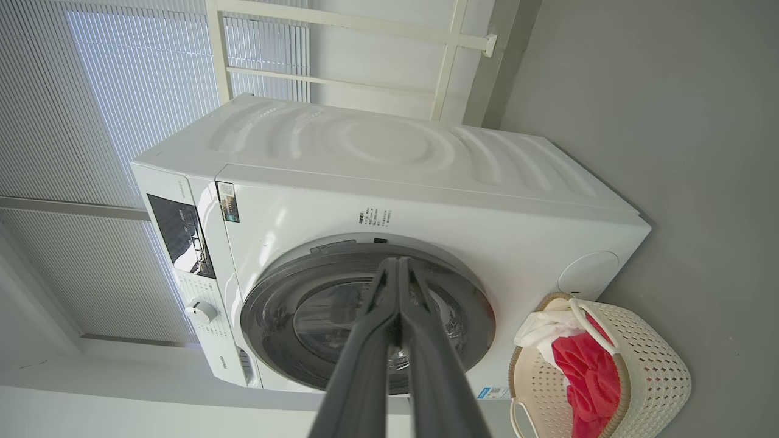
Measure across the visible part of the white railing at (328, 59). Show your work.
Actual span ≈ 85.5 cm
Opposite edges: (214, 59), (454, 59)
Apparent span = 454 − 214 = 240 px
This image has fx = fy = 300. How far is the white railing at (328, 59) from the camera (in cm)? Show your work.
Depth = focal length × actual span ÷ apparent span = 300 × 85.5 ÷ 240 = 106.9 cm
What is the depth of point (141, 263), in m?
1.632
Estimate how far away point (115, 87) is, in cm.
117.0
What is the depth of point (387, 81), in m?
1.183
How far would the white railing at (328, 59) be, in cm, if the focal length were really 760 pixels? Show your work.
Depth = focal length × actual span ÷ apparent span = 760 × 85.5 ÷ 240 = 270.8 cm
